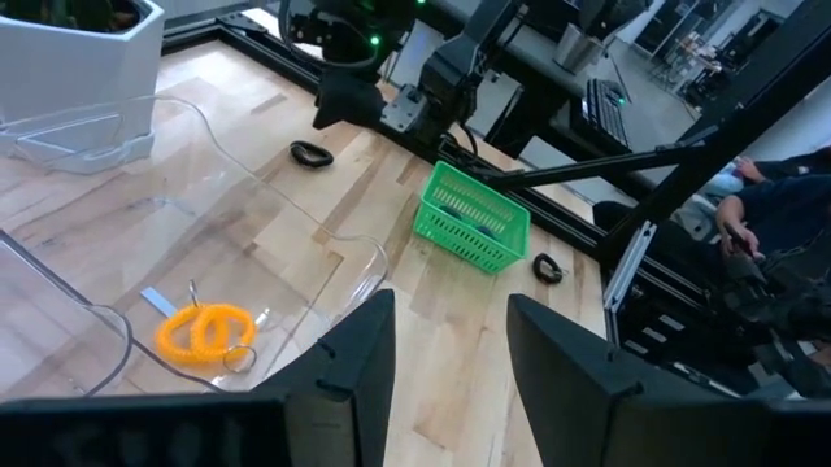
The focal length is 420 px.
am i left of the orange coil at <212, 317>

nope

Determine the axial distance between the fingertips and the orange coil at <212, 317>. Report lengths in cm.

20.0 cm

